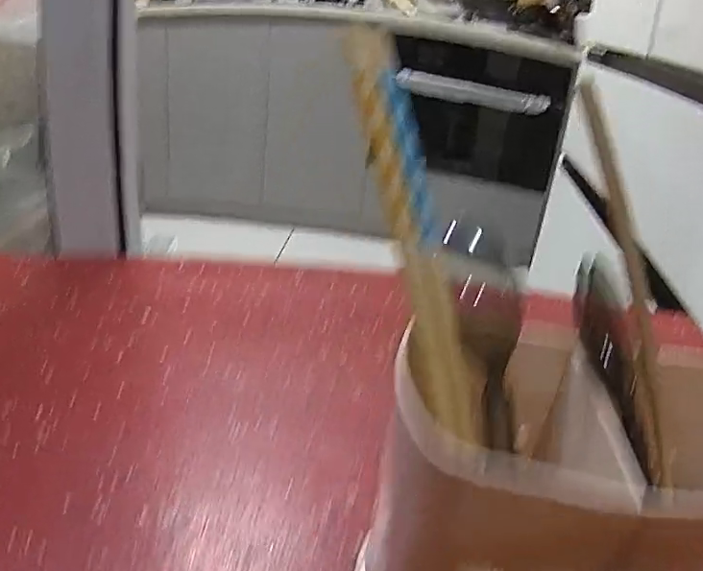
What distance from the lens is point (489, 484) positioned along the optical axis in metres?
0.141

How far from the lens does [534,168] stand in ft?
6.225

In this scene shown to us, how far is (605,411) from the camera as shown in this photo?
18.3 centimetres

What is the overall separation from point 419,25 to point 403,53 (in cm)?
10.7

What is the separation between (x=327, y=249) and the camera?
6.453 ft

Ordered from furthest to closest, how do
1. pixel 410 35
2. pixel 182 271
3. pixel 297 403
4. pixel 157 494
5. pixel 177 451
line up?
pixel 410 35, pixel 182 271, pixel 297 403, pixel 177 451, pixel 157 494

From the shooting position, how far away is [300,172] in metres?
2.015

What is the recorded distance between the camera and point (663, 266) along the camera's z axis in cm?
73.8

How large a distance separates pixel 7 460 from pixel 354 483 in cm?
20.4

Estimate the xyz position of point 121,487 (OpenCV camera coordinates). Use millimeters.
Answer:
(-123, 103, 284)

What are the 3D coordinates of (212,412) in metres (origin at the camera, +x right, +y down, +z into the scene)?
(-0.085, 0.076, 0.348)

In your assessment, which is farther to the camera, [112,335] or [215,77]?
[215,77]

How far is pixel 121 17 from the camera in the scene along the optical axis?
473mm

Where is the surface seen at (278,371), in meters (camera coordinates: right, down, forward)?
(-0.049, 0.058, 0.393)

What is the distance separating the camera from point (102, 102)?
48.1 centimetres

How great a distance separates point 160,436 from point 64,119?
1.091 ft

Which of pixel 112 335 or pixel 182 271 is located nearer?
pixel 112 335

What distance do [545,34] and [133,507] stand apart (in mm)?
2021

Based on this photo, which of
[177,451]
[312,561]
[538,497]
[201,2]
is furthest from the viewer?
[201,2]

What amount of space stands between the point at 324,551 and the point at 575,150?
1.231 m

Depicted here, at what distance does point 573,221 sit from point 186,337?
1.002m

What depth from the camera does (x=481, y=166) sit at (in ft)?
6.305

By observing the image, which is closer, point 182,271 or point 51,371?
point 51,371
